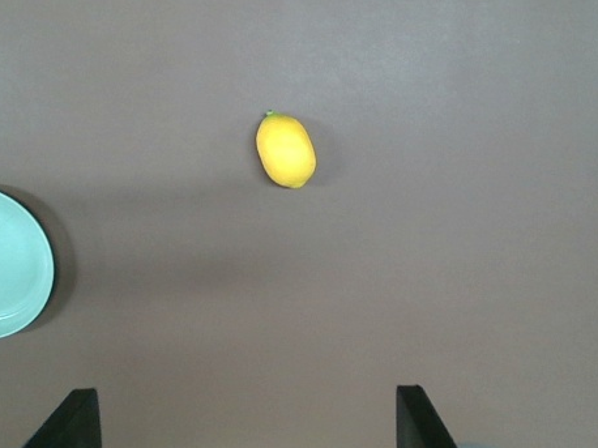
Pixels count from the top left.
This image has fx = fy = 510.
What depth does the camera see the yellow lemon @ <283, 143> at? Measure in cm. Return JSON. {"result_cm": 55.4}
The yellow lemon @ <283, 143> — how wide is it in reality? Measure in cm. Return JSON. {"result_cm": 5.9}
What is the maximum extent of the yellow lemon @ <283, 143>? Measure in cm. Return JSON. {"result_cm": 9.0}
